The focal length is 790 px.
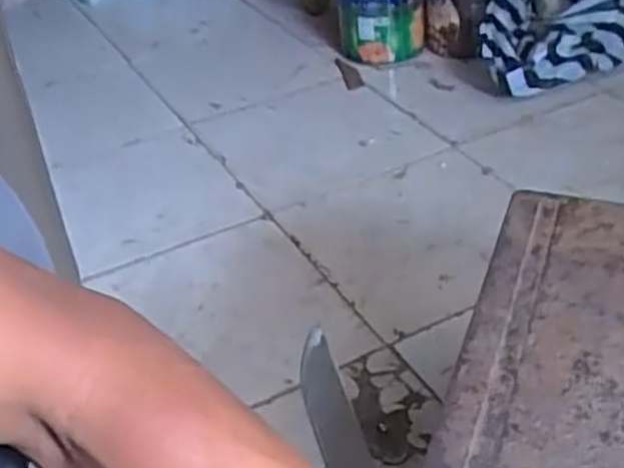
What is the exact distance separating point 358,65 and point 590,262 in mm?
888

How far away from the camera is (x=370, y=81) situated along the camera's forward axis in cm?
132.2

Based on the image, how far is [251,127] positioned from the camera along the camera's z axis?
4.025 feet

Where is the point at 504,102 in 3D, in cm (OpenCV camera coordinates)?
(29.6, -20.2, 119.9)

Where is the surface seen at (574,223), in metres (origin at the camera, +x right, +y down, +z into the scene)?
(0.191, -0.008, 0.558)

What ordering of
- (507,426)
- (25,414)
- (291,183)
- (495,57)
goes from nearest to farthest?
(25,414)
(507,426)
(291,183)
(495,57)

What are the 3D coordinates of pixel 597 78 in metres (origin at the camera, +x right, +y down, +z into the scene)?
(0.457, -0.249, 1.237)

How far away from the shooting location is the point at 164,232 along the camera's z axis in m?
1.044

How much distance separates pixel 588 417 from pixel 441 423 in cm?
8.4

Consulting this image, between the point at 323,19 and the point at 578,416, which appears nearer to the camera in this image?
the point at 578,416

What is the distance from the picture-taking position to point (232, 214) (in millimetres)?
1048

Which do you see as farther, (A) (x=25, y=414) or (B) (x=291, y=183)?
(B) (x=291, y=183)

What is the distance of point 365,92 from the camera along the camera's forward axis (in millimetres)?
1293

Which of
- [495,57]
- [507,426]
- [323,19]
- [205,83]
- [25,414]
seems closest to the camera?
[25,414]

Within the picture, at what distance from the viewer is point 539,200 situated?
58.6 cm

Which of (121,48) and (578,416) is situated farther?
(121,48)

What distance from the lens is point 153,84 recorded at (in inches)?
53.77

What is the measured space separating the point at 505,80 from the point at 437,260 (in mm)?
409

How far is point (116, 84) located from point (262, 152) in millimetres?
393

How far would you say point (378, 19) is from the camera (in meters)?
1.308

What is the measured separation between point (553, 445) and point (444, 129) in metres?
0.805

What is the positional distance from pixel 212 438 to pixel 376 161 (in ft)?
2.746

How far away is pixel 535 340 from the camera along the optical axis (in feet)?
1.577
